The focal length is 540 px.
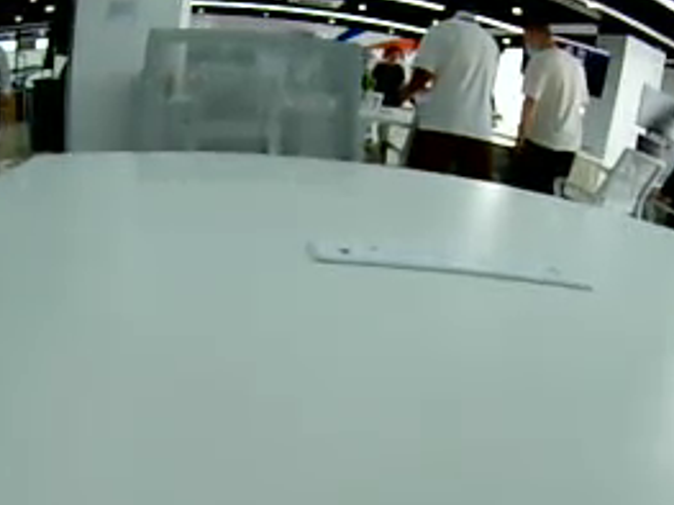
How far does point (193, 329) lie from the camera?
1.042ft

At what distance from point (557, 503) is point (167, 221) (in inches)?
16.94

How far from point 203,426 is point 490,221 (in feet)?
1.820

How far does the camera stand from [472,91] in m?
2.725

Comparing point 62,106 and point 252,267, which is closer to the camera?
point 252,267

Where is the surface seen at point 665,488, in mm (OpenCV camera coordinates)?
(172, 113, 225)

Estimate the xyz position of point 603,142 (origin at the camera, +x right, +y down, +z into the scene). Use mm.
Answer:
(2966, -1403, 5638)

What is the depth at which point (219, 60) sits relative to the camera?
3.591 ft

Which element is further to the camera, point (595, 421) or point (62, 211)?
point (62, 211)

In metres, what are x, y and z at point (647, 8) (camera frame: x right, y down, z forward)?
(3.158, -2.822, 4.746)

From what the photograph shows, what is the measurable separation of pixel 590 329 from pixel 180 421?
33.5cm

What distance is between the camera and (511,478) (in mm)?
223

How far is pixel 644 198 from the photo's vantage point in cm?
306.7

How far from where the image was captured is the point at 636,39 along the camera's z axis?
554.6 cm

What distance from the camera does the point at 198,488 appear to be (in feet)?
0.637

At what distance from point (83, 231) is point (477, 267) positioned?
369mm

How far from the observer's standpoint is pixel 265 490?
19.7 cm

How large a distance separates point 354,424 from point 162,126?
981 mm

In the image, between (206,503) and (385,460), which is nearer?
(206,503)

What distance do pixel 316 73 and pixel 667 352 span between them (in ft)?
3.022

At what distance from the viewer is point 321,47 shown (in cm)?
112.4

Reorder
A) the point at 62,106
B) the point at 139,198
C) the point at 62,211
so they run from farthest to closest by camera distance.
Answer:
the point at 62,106, the point at 139,198, the point at 62,211

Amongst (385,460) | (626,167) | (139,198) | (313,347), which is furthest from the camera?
(626,167)
